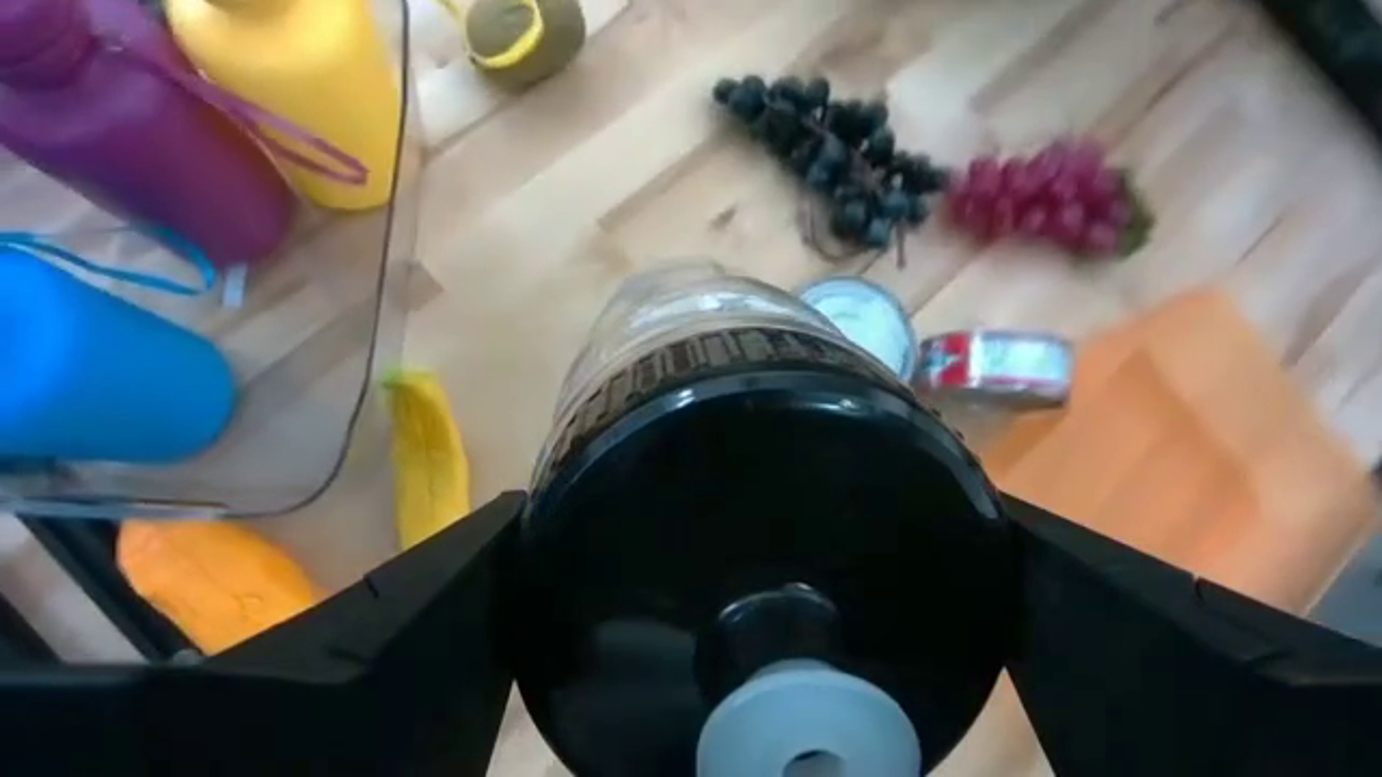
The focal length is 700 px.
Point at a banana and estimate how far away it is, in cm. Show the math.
Position in the image: (428, 458)
Opposite edges: (394, 459), (465, 453)
Size in the image = √((465 - 394)² + (459 - 453)²) = 71 px
Actual size ≈ 3.5 cm
Depth = focal length × actual size / size in the image = 700 × 3.5 / 71 = 34.5 cm
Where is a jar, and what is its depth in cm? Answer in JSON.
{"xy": [692, 361], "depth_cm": 8.8}
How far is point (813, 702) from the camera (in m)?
0.065
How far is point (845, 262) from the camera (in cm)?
45.6
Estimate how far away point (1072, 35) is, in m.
0.525
